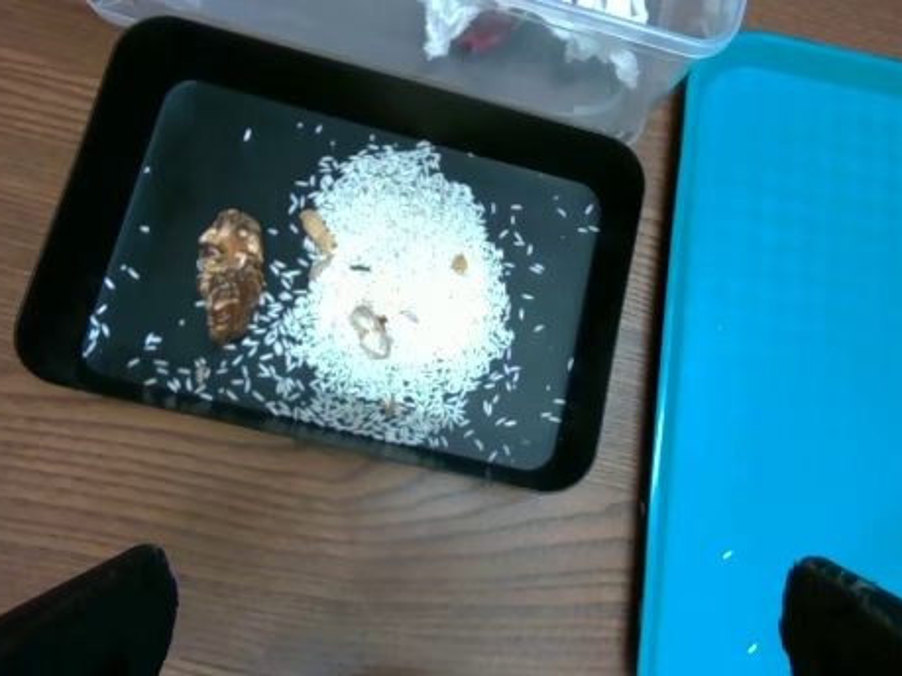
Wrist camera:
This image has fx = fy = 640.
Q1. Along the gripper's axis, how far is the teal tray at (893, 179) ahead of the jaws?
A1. 33.4 cm.

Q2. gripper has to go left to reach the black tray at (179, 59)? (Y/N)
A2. Y.

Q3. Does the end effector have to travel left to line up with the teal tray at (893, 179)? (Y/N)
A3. N.

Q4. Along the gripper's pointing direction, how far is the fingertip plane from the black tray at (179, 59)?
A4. 29.0 cm.

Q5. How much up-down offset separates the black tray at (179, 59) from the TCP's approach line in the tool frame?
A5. Up 6.5 cm.

